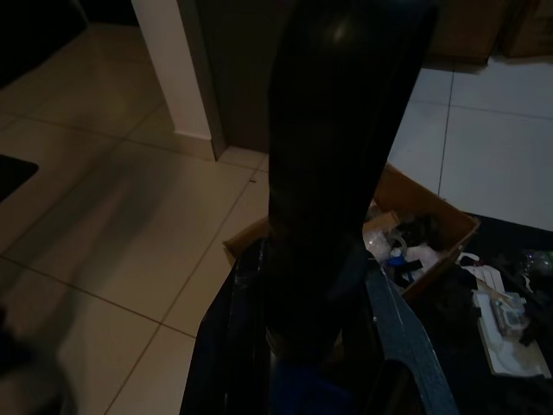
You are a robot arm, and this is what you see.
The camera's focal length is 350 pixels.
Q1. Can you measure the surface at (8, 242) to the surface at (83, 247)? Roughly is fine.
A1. 20 centimeters

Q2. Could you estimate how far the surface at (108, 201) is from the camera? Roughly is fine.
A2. 90 centimeters

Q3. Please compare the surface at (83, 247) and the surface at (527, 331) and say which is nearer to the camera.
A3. The surface at (527, 331)

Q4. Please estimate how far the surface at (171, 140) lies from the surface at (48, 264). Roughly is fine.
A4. 47 centimeters

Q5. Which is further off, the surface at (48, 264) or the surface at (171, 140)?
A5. The surface at (171, 140)

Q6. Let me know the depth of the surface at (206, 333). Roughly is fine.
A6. 7 centimeters

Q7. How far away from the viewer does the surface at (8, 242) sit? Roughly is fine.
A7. 85 centimeters

